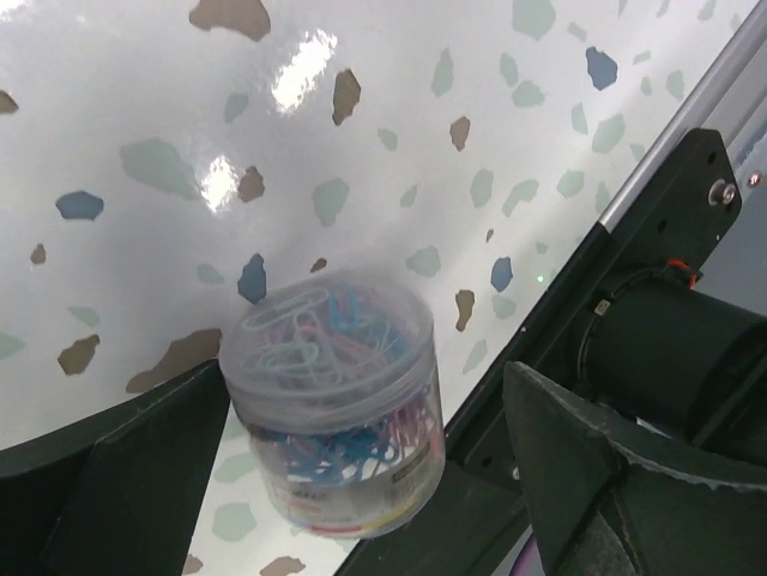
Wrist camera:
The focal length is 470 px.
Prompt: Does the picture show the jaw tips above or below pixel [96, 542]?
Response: Above.

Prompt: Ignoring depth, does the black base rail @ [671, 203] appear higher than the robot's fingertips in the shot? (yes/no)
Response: Yes.

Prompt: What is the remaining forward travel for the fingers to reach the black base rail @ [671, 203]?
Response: About 3.8 in.

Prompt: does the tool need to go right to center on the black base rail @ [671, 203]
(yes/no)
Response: yes

